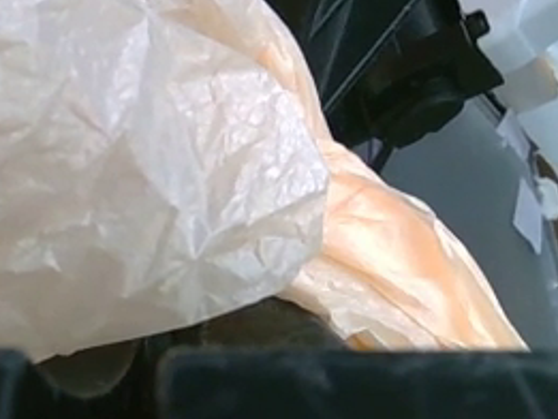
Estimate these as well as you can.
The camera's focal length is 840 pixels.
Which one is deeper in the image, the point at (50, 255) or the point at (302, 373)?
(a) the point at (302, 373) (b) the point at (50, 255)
b
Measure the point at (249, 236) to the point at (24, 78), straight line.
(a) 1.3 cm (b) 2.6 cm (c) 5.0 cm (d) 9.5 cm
b
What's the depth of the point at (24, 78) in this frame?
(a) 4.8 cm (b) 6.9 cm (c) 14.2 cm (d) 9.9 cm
b
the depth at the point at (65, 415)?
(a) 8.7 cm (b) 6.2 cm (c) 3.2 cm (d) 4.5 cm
d
